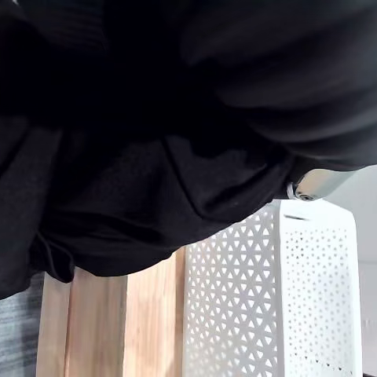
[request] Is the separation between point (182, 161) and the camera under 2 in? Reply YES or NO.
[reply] NO
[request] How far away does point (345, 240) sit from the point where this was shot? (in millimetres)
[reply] About 387 mm.
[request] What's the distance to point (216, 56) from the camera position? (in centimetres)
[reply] Approximately 4.9 cm.
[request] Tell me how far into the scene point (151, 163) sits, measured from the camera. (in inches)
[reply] The depth is 3.2 in.
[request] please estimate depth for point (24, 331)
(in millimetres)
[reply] 573 mm, roughly.
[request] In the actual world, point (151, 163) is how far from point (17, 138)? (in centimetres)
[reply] Roughly 4.0 cm.
